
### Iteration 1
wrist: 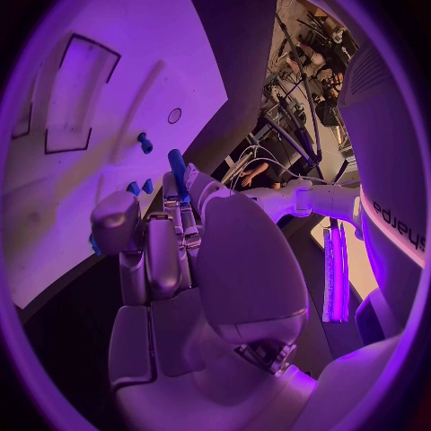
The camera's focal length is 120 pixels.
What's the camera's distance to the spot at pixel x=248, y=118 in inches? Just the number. 15.3
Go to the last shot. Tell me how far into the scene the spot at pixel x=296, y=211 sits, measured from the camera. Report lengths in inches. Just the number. 14.2

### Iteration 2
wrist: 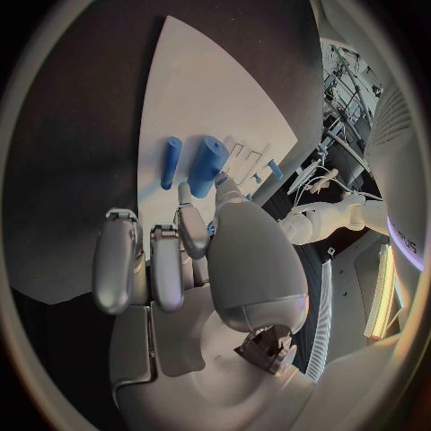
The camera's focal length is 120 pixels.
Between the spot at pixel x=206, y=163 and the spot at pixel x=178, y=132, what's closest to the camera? spot at pixel x=178, y=132
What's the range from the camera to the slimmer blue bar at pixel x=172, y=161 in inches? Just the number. 4.2
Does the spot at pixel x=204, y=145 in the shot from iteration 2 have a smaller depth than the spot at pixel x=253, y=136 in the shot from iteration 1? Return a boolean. true
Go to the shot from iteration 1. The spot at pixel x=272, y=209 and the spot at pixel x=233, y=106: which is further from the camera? spot at pixel x=272, y=209
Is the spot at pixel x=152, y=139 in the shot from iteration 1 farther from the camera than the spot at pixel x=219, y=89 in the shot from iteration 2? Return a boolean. true
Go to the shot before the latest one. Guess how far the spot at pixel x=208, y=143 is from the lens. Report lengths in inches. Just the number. 12.7
